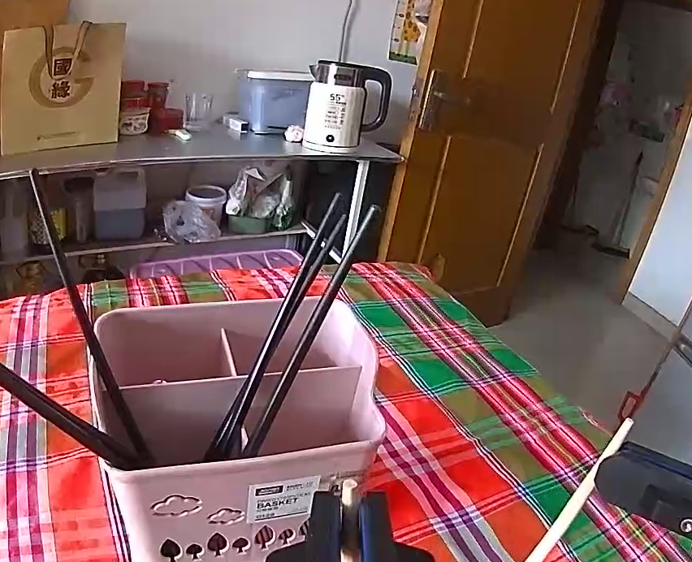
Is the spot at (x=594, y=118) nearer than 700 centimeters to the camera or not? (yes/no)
yes

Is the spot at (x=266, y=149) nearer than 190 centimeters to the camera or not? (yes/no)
yes

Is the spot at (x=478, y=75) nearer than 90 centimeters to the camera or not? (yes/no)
no

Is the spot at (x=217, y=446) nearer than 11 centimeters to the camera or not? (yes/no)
no

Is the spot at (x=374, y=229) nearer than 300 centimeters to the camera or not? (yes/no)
yes

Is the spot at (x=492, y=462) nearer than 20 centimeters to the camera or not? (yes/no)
no

